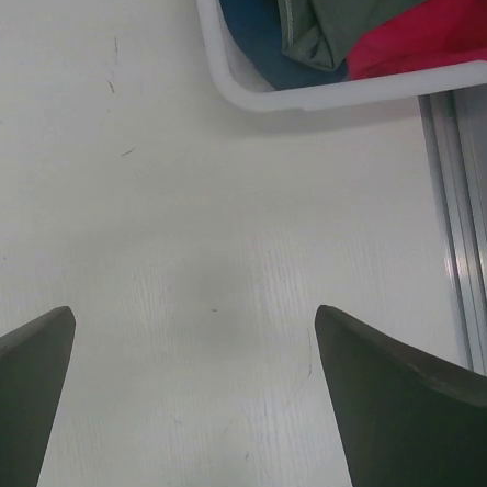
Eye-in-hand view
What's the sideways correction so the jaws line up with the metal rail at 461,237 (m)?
right: 0.252
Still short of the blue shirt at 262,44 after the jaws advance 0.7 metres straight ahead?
No.
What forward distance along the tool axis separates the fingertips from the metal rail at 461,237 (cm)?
19.1
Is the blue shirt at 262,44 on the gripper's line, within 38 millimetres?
No.
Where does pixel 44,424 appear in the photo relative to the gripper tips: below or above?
Below.
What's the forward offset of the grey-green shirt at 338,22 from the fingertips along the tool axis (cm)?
27.0
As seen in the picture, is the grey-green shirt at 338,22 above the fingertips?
Yes.
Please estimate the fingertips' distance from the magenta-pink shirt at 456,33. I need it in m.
0.337
